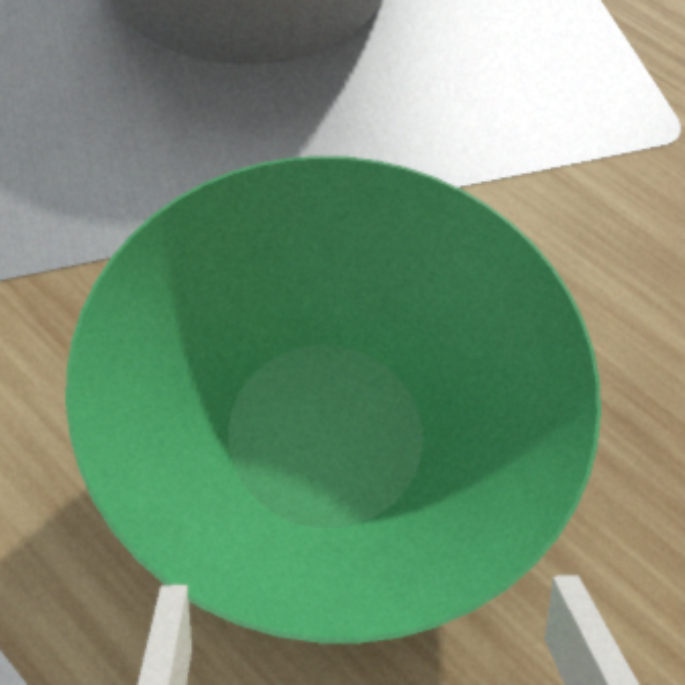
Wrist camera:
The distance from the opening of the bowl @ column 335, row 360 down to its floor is 0.048 m.
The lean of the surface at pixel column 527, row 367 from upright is 35°.
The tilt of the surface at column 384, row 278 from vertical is 37°.
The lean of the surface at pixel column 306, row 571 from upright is 37°.
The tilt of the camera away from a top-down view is 28°.
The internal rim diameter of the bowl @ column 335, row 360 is 0.127 m.
